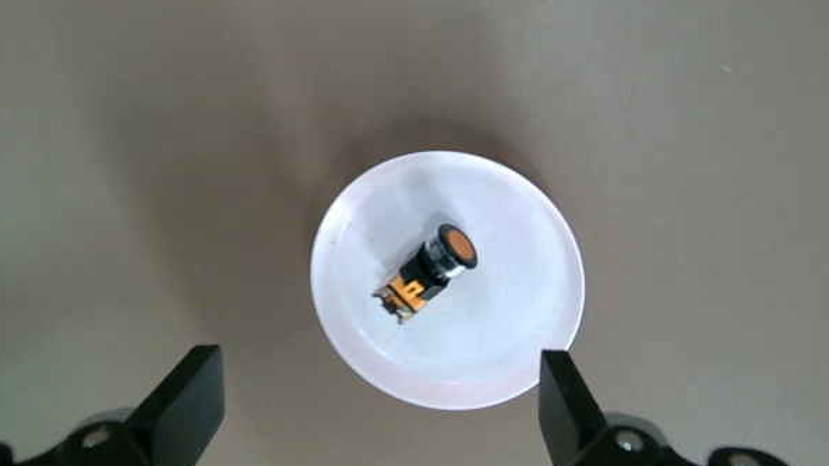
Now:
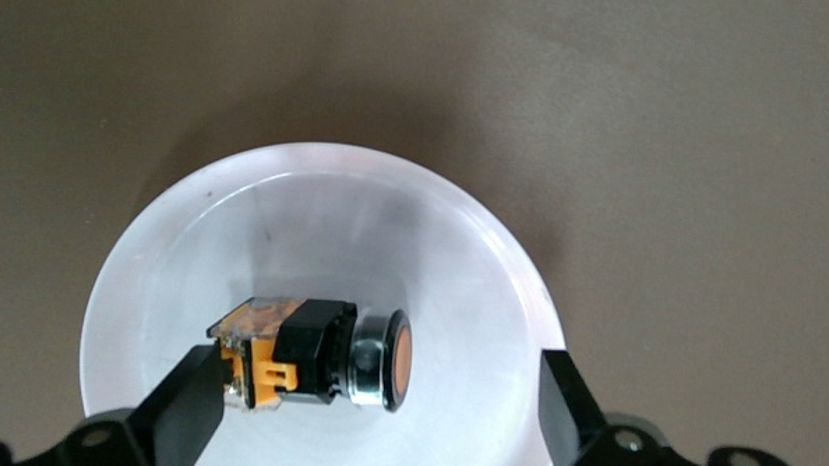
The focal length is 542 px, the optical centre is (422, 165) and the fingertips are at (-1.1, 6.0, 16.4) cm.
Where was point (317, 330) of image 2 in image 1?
[413, 259]
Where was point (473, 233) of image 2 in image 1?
[454, 165]
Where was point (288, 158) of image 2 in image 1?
[348, 198]
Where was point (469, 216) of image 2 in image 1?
[445, 159]
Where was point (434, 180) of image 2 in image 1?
[415, 156]
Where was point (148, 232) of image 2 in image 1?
[323, 277]
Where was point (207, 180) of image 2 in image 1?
[325, 236]
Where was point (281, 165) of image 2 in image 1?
[348, 204]
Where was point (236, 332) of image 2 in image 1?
[384, 286]
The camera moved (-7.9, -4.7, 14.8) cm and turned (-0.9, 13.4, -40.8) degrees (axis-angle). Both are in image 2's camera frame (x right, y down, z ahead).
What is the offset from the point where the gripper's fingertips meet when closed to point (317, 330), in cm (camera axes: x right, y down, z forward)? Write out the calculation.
Same point in image 1: (413, 259)
Lens distortion: small
Without the rotation = (413, 259) rotated by (0.9, -13.4, 40.8) degrees = (234, 180)
Shift in y = 180 - 330 = -150 px
Pixels from centre = 180 - 165 = 15 px
Depth = (focal length · move down - pixels from centre · move ahead) / shift = (542 · (-4.7) - 15 · 14.8) / (-150) = (-2547.4 - 222) / (-150) = -2769.4 / (-150) = 18.5 cm
Right of the camera = (x - centre x) · depth / focal length = (317 - 422) · 18.5 / 542 = -3.6 cm
Down from the camera = (y - centre y) · depth / focal length = (330 - 165) · 18.5 / 542 = 5.6 cm
Offset = (right, down, depth) - fingertips = (-3.6, 5.6, 18.5) - (-1.1, 6.0, 16.4) = (-2.5, -0.4, 2.1) cm
If I closed now, would that point be between the fingertips? no
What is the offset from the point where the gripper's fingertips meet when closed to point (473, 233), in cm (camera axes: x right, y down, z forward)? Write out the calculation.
Same point in image 1: (454, 165)
Lens distortion: small
Without the rotation = (454, 165) rotated by (0.9, -13.4, 40.8) degrees = (332, 134)
Shift in x = 332 - 473 = -141 px
Pixels from centre = 332 - 422 = -90 px
Depth = (focal length · move right - pixels from centre · move ahead) / shift = (542 · (-7.9) - (-90) · 14.8) / (-141) = (-4281.8 - (-1332)) / (-141) = -2949.8 / (-141) = 20.9 cm
Right of the camera = (x - centre x) · depth / focal length = (473 - 422) · 20.9 / 542 = 2.0 cm
Down from the camera = (y - centre y) · depth / focal length = (233 - 165) · 20.9 / 542 = 2.6 cm
Offset = (right, down, depth) - fingertips = (2.0, 2.6, 20.9) - (-1.1, 6.0, 16.4) = (3.1, -3.4, 4.5) cm
If I closed now, would that point be between the fingertips? no
